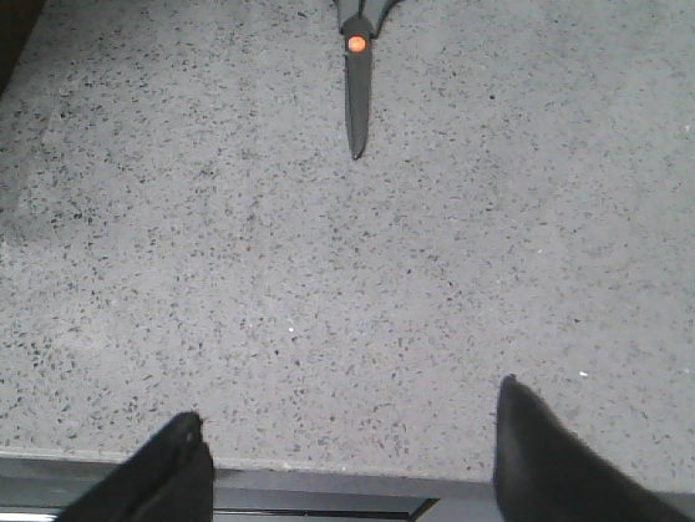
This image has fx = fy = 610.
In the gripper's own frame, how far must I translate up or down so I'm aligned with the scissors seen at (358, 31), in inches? 3.3 in up.
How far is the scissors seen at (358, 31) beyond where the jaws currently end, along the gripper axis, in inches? Approx. 11.4 in.
